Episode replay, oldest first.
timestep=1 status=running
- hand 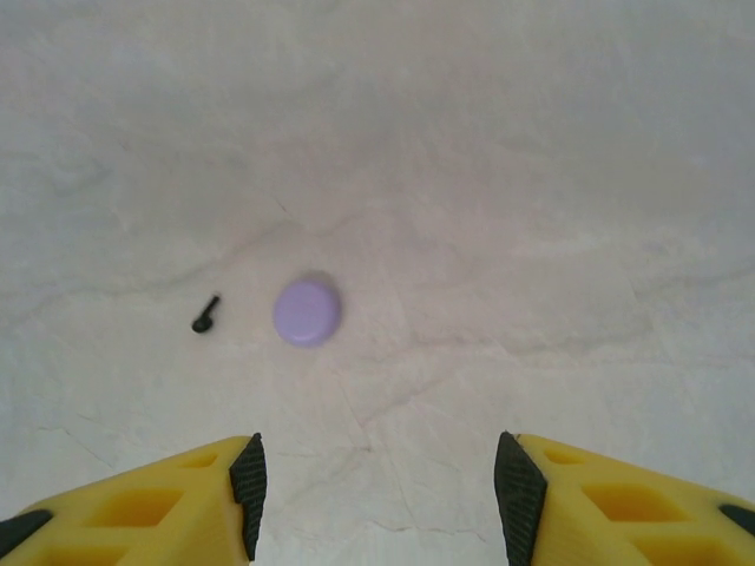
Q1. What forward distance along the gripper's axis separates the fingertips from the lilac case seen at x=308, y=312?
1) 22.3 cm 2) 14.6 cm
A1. 1

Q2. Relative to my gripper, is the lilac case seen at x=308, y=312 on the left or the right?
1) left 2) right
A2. 1

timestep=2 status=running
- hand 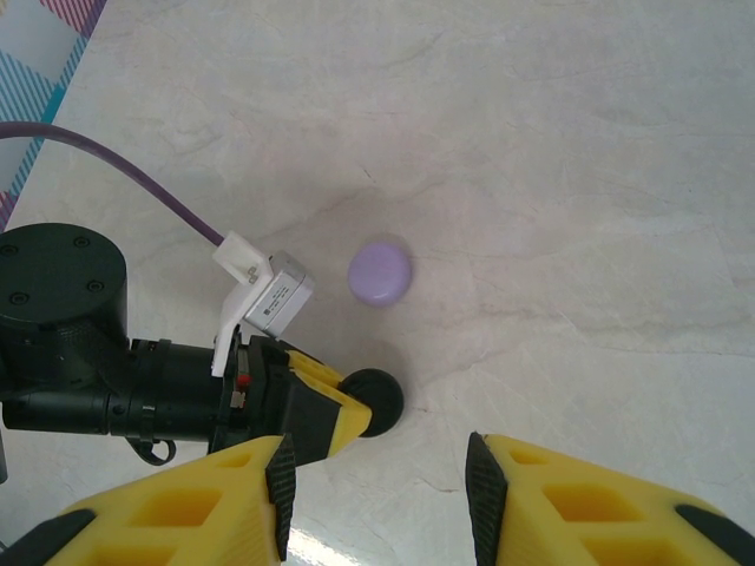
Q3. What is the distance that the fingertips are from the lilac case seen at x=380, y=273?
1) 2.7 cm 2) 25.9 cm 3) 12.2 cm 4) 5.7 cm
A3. 2

